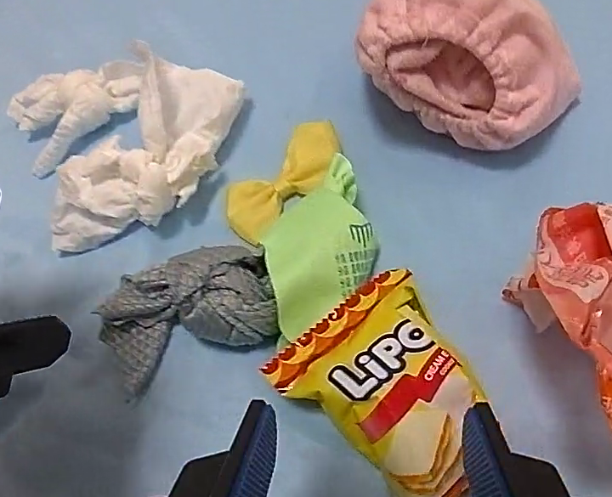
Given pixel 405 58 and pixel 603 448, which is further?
pixel 405 58

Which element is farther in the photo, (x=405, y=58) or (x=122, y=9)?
(x=122, y=9)

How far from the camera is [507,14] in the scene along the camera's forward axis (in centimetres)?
19.0

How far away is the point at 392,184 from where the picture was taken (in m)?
0.23

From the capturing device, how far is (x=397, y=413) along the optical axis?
15.3cm

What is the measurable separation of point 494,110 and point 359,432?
14.0 centimetres

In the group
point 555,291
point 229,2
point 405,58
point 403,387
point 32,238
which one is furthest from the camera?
point 229,2

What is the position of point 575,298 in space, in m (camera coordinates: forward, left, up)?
(0.132, -0.075, -0.013)

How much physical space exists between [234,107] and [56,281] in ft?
0.41

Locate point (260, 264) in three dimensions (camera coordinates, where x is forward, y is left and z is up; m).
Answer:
(0.198, 0.017, -0.006)

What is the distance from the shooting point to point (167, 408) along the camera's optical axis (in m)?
0.20

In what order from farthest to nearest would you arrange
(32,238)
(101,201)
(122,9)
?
(122,9) → (32,238) → (101,201)

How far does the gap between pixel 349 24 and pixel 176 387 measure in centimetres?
23.2

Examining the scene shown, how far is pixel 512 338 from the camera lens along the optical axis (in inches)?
7.30

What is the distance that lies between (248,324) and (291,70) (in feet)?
0.54

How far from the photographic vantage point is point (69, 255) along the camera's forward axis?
0.819ft

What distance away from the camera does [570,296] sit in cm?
13.3

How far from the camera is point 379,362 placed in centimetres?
16.5

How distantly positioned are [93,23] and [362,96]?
0.25m

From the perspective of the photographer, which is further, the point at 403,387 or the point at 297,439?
the point at 297,439

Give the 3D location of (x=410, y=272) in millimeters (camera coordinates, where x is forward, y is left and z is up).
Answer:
(209, -42, -9)

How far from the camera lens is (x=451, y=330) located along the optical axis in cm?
19.2

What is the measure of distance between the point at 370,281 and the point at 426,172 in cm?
6.6
